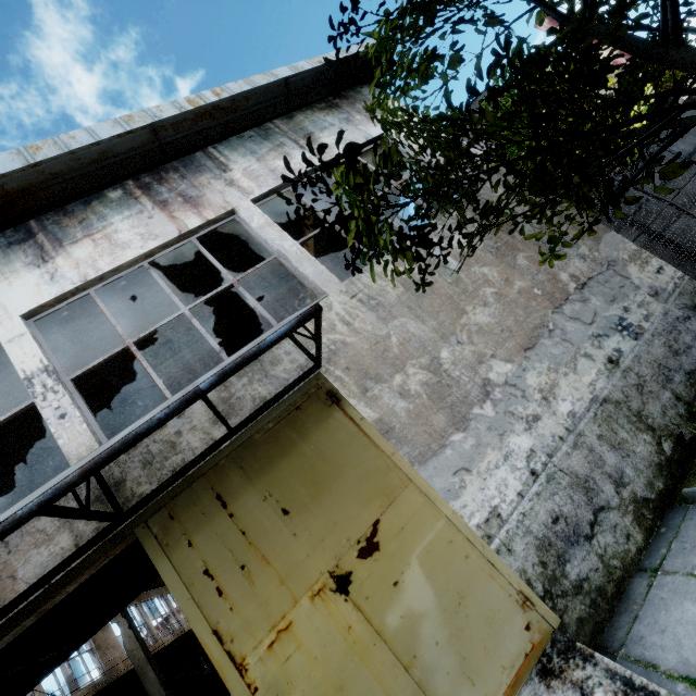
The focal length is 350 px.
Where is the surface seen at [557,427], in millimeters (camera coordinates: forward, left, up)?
(4867, -2928, -1118)

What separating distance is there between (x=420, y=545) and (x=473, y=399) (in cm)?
206

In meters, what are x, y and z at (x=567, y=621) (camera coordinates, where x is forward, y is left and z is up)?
(3.80, -2.39, -2.99)

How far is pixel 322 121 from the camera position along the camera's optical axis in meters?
8.13

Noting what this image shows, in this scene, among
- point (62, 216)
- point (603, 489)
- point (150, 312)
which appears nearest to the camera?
point (603, 489)

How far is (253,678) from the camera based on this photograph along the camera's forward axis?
3391 millimetres

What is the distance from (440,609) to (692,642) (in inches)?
83.6

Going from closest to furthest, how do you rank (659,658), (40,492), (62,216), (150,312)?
(40,492)
(659,658)
(62,216)
(150,312)

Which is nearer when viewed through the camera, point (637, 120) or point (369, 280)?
point (637, 120)

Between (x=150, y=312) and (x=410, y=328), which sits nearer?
(x=410, y=328)

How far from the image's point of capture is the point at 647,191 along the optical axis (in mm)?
7941

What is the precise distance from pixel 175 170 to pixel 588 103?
11.8 metres

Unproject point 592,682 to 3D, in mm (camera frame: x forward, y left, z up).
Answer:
(3102, -2176, -2980)

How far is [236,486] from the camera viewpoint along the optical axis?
165 inches

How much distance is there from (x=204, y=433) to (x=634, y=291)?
24.5 ft

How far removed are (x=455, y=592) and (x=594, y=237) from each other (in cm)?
677

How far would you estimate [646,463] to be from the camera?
4.71m

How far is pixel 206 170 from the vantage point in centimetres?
702

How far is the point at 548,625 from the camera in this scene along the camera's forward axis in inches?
148

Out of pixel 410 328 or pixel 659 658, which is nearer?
pixel 659 658

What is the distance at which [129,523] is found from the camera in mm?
3947

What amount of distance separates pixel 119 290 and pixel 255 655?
26.6 ft

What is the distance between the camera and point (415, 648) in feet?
11.7
